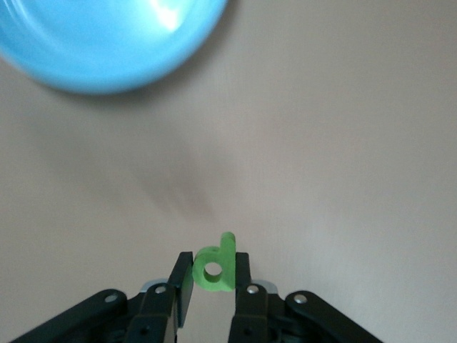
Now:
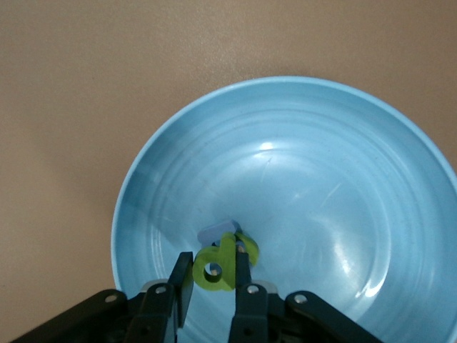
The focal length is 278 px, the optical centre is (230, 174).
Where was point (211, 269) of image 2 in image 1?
moved
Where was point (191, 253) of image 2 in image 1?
on the gripper
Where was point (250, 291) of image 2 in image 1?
on the gripper
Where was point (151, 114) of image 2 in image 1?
out of view
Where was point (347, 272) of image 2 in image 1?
out of view
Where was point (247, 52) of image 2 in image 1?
out of view
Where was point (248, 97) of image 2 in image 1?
out of view
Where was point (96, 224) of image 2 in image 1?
out of view
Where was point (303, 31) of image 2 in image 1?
out of view
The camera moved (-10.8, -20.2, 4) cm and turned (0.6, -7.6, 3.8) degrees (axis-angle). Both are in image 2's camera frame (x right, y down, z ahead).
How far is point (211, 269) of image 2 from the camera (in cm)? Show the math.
Same point in image 1: it moved, so can't triangulate
Depth ~ 15.3 cm
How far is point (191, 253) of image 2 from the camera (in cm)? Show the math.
Same point in image 1: it moves with the camera, so can't triangulate
Depth ~ 15.9 cm
